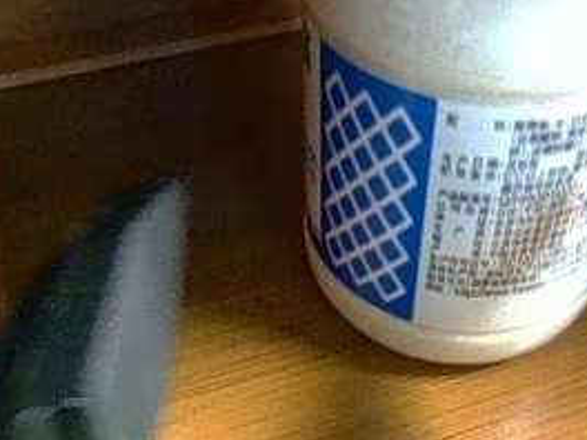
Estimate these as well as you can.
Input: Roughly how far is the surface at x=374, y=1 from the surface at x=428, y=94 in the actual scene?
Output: About 14 millimetres
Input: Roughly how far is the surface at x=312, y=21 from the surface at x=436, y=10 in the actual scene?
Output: About 24 millimetres
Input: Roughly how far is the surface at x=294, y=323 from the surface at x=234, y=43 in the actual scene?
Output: About 87 millimetres
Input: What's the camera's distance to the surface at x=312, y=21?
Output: About 126 millimetres
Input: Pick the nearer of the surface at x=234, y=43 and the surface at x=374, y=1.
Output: The surface at x=374, y=1
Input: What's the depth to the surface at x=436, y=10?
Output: About 108 millimetres
